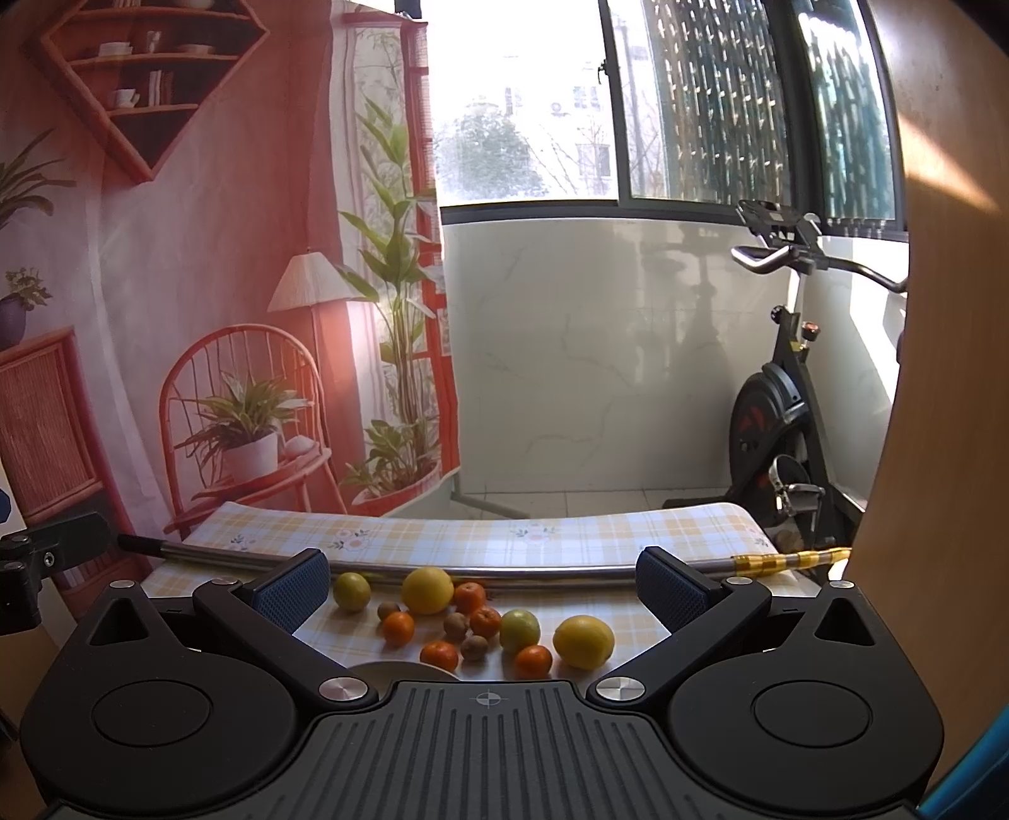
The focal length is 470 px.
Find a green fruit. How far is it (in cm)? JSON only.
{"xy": [520, 627], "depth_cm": 45.4}
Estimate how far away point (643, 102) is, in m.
1.325
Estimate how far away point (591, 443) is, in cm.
167.0
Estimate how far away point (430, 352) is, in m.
1.367
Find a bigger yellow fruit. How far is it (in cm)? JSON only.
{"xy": [583, 641], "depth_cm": 42.2}
